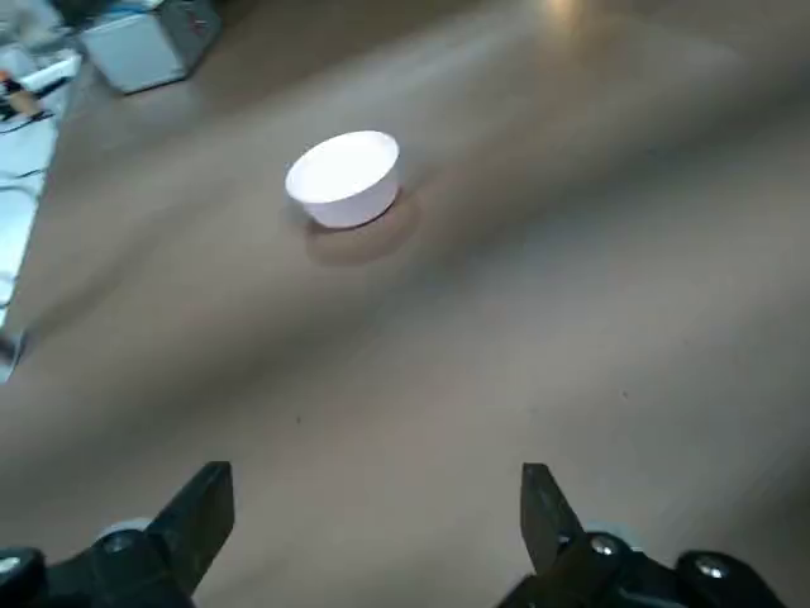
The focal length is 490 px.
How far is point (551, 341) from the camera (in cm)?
36.0
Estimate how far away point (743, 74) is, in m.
0.502
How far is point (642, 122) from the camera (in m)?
0.494
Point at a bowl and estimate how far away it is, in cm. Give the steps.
Position in the image: (344, 183)
Opposite edges: (285, 181), (396, 178)
Apparent size = sqrt((396 - 285)^2 + (181 - 178)^2) = 111 px
Physical size: about 11.7 cm
Depth = focal length * physical size / apparent size = 490 * 11.7 / 111 = 51.6 cm
